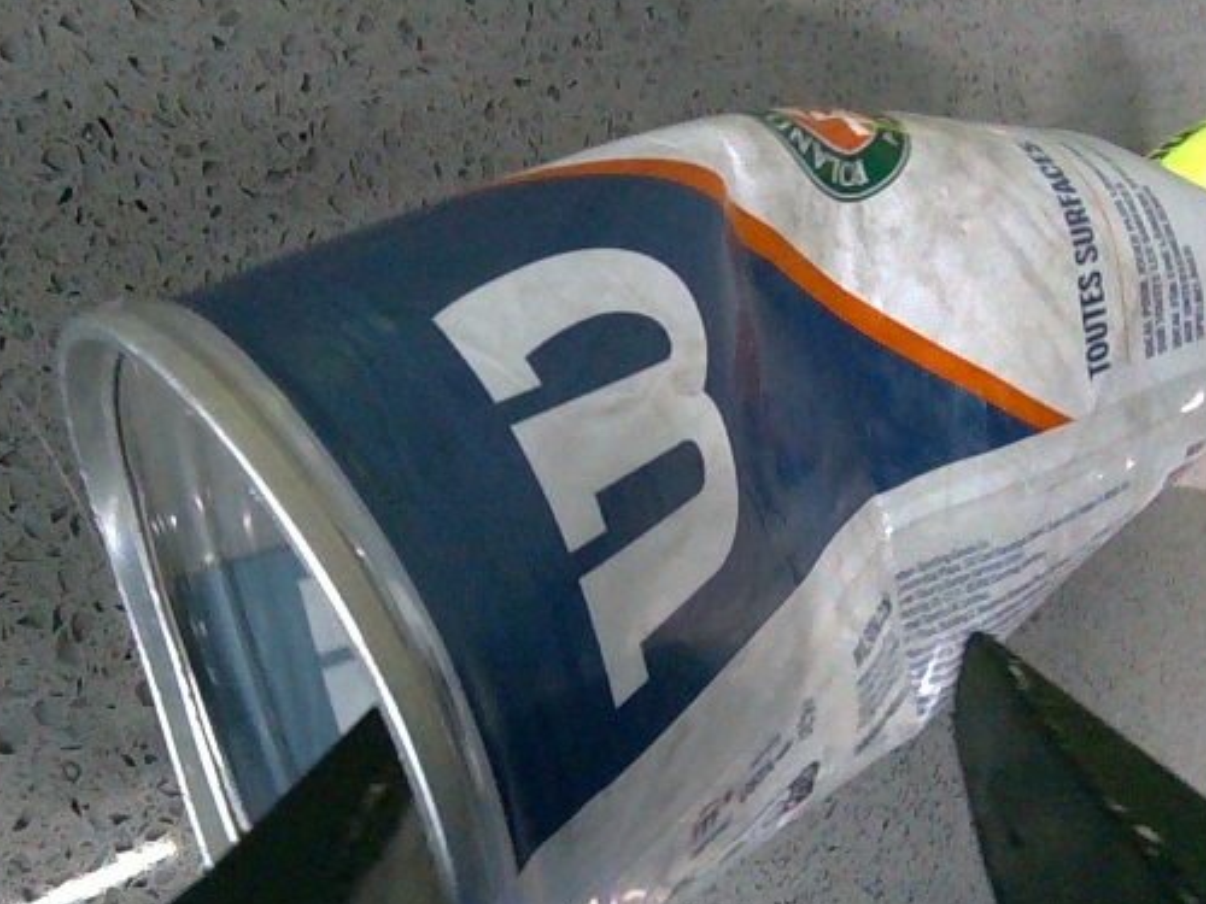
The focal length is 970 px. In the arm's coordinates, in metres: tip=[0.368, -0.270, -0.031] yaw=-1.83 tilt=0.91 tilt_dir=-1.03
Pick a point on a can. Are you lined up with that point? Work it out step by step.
Can: pixel (628, 468)
Spot straight below the gripper: (702, 672)
Error right in the image ≈ -0.020 m
Error up in the image ≈ 0.020 m
Image right, in the arm's axes = (cos(yaw), sin(yaw)) = (cos(-1.83), sin(-1.83)) = (-0.256, -0.967)
Image up, in the arm's axes = (-sin(yaw), cos(yaw)) = (0.967, -0.256)
Move = error right × image right + error up × image up = -0.020 × (-0.256, -0.967) + 0.020 × (0.967, -0.256) = (0.024, 0.014) m
Goal = tip + move = (0.368, -0.270) + (0.024, 0.014) = (0.392, -0.256) m
Length of the move = √(0.024² + 0.014²) = 0.028 m
Lined up (within 0.02 m)? 0.028 ≥ 0.02, so no
